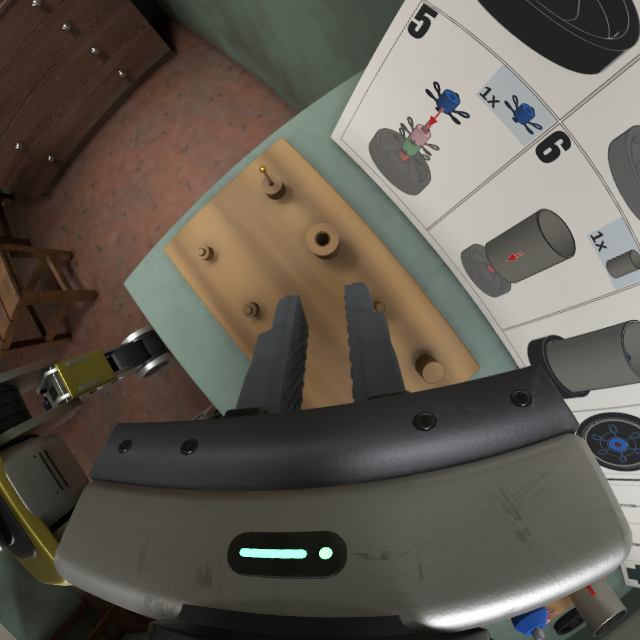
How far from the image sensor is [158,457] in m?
0.062

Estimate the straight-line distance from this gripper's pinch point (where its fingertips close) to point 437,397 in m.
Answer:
0.096

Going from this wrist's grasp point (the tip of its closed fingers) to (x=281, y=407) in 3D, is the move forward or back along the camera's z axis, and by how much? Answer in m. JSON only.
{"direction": "back", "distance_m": 0.063}

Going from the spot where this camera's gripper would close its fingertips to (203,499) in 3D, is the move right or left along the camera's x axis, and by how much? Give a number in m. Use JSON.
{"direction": "left", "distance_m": 0.025}

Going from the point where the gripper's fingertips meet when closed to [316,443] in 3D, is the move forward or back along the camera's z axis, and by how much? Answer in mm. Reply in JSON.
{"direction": "back", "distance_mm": 94}

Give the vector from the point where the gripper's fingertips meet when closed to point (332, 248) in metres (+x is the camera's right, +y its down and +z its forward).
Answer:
(0.005, -0.041, 0.055)

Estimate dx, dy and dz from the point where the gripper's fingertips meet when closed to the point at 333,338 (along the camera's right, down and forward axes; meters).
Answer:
(0.007, 0.020, 0.091)

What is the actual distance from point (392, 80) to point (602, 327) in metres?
0.211

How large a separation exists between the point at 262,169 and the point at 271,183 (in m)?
0.026

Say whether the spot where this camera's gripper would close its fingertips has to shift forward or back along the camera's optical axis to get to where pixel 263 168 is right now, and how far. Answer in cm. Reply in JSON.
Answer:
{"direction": "forward", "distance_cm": 4.0}

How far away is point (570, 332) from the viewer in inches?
6.99

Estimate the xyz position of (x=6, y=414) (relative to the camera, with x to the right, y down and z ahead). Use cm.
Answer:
(-45.2, 13.6, 28.9)

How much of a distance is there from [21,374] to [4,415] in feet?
0.258

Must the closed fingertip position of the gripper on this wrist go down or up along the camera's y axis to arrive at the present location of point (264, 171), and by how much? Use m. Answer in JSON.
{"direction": "up", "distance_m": 0.092}

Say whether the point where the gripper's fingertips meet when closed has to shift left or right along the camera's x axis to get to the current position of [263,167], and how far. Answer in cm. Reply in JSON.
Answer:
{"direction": "left", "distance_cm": 4.0}

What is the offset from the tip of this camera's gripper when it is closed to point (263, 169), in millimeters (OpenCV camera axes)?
(-40, -93, 40)

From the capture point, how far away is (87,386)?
0.449 meters

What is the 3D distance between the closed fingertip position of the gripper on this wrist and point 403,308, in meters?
0.104

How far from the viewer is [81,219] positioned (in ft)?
3.826

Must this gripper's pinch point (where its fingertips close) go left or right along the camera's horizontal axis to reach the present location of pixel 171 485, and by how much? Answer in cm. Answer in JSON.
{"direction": "left", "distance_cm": 3.3}
